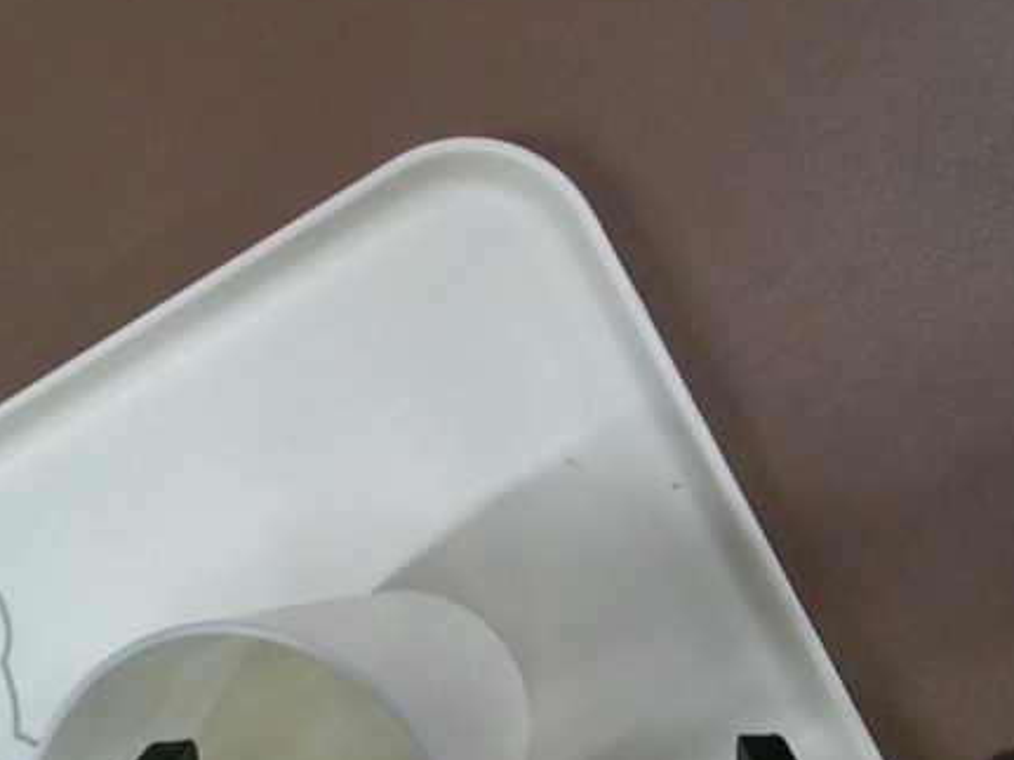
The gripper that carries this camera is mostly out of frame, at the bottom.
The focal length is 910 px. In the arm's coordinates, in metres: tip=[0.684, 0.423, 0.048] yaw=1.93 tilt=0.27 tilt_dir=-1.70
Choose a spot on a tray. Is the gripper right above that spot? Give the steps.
Tray: pixel (474, 323)
Where the gripper would land: (467, 751)
Error right in the picture ≈ -0.011 m
Error up in the picture ≈ 0.082 m
Picture right, in the arm's axes = (cos(yaw), sin(yaw)) = (cos(1.93), sin(1.93)) = (-0.352, 0.936)
Picture up, in the arm's axes = (-sin(yaw), cos(yaw)) = (-0.936, -0.352)
Move = error right × picture right + error up × picture up = -0.011 × (-0.352, 0.936) + 0.082 × (-0.936, -0.352) = (-0.073, -0.039) m
Goal = tip + move = (0.684, 0.423) + (-0.073, -0.039) = (0.611, 0.384) m
Length of the move = √((-0.073)² + (-0.039)²) = 0.083 m
Lined up (within 0.02 m)? 0.083 ≥ 0.02, so no
